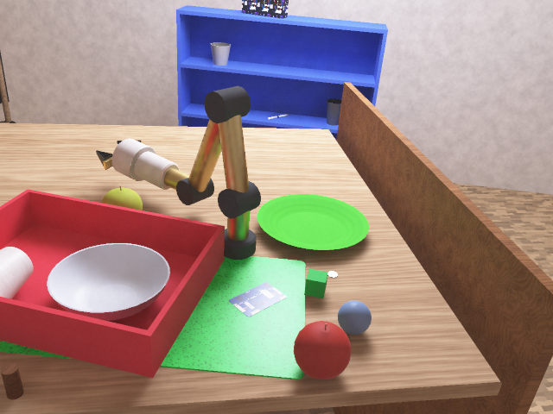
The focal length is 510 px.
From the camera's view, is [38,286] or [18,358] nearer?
[18,358]

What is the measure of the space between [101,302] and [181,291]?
156 mm

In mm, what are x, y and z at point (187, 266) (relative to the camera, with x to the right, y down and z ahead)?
(-162, 107, 930)

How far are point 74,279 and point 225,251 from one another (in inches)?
10.48

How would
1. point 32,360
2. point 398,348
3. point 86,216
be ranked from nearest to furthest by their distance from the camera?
point 32,360 < point 398,348 < point 86,216

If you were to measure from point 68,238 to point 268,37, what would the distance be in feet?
5.14

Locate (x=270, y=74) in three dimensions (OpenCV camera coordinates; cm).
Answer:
(-2.4, -56.7, 219.3)

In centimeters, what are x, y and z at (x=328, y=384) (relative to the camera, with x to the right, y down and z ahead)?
(7.3, 24.8, 71.6)

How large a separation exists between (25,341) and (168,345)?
0.661 feet

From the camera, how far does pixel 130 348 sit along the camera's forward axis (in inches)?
26.91

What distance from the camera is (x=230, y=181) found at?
0.91 metres

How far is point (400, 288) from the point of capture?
3.040ft

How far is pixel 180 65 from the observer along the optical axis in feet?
7.29

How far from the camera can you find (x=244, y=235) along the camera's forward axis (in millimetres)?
959

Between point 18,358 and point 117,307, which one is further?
point 117,307

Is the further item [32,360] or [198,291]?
[198,291]

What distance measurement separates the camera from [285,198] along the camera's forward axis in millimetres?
1160

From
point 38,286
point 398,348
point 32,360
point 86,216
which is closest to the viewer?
point 32,360

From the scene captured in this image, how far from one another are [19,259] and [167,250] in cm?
25.7

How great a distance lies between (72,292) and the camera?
2.685 feet

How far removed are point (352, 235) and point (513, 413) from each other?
1.410ft

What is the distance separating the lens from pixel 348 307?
0.79 metres

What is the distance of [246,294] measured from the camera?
87.3cm
